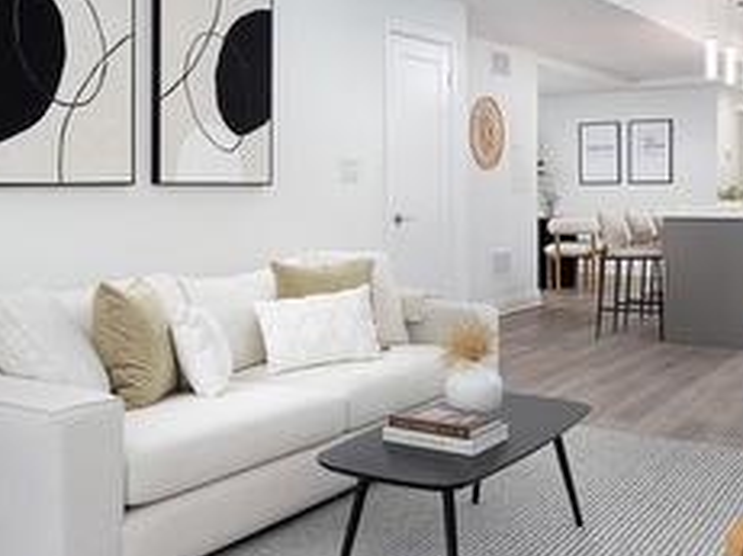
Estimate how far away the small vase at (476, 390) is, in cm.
283.4
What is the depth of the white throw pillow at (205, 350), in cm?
319.7
